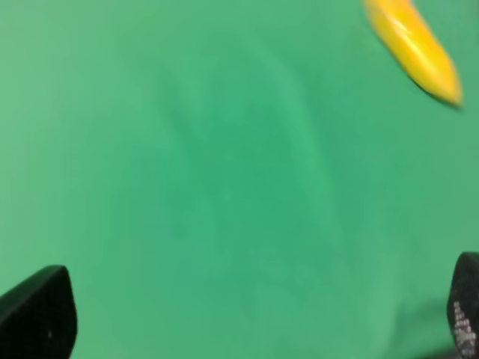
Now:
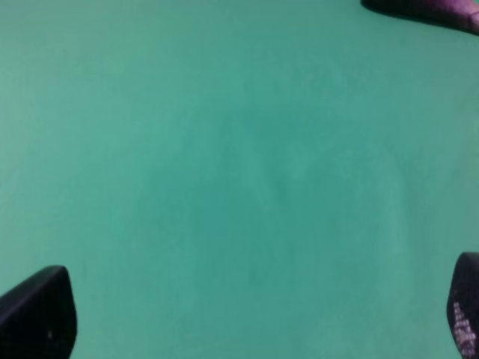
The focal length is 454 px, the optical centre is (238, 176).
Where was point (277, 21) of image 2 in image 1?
out of view
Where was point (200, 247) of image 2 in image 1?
[80, 227]
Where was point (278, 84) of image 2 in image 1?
[114, 15]
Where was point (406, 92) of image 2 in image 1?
out of view
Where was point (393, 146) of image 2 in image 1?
[253, 55]
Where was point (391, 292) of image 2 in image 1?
[284, 206]
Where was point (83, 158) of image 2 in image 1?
out of view
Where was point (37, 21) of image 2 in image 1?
out of view
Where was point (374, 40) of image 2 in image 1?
out of view
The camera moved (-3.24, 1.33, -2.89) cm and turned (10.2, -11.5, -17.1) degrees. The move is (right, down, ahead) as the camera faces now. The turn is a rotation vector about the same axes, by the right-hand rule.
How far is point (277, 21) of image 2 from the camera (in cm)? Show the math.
Match in image 1: out of view, so can't triangulate
Depth ≈ 56.9 cm
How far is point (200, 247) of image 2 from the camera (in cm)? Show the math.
Match in image 1: (80, 227)
Lens distortion: small
With the camera's turn undone = (80, 227) rotated by (-10.2, 11.5, 17.1) degrees = (153, 271)
Shift in x = 153 - 200 = -47 px
Pixels from centre = 153 - 238 = -85 px
Depth = (focal length · move right - pixels from centre · move ahead) / shift = (454 · (-3.24) - (-85) · (-2.89)) / (-47) = (-1470.96 - 245.65) / (-47) = -1716.61 / (-47) = 36.5 cm
